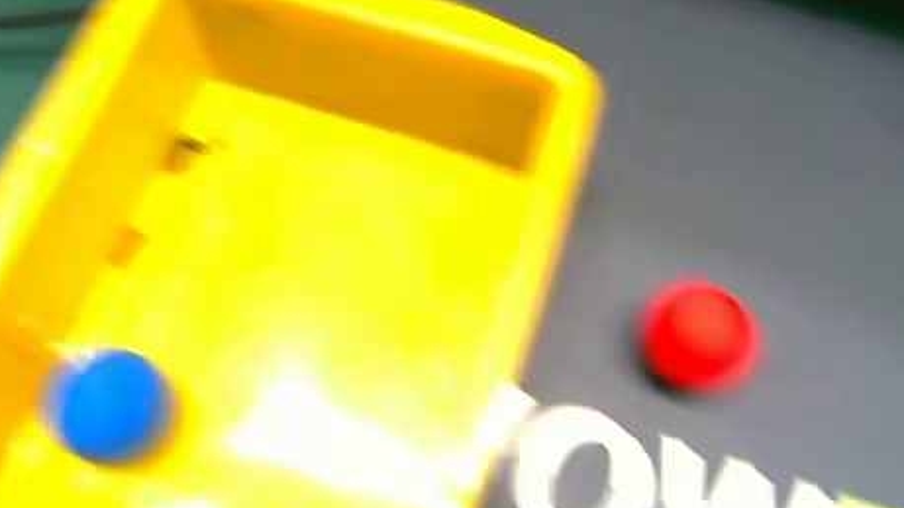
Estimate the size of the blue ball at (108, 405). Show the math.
True span ~ 3.3 cm
Opposite edges: (108, 350), (108, 463)
Apparent span = 463 - 350 = 113 px
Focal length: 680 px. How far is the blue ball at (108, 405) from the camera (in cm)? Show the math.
Distance = focal length * true span / apparent span = 680 * 3.3 / 113 = 19.9 cm
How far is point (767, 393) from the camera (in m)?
0.223
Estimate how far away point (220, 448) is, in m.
0.215
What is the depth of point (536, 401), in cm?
22.1
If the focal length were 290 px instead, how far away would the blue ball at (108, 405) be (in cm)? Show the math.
Distance = focal length * true span / apparent span = 290 * 3.3 / 113 = 8.5 cm
